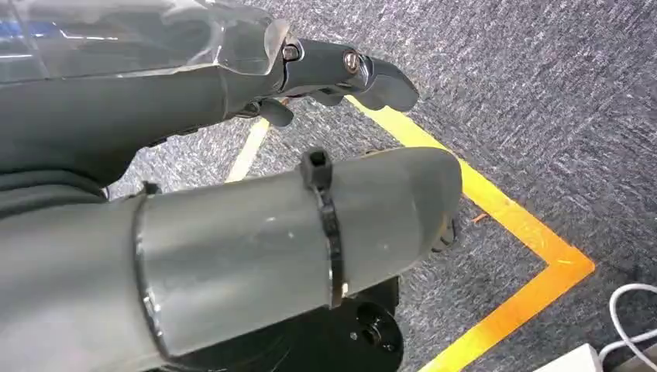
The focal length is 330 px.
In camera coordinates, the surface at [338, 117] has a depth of sixty-six centimetres.
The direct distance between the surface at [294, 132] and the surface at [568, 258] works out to fifty-four centimetres.
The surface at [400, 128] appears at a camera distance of sixty centimetres.
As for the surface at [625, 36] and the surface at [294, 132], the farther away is the surface at [294, 132].
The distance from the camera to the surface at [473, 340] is fifty-eight centimetres.
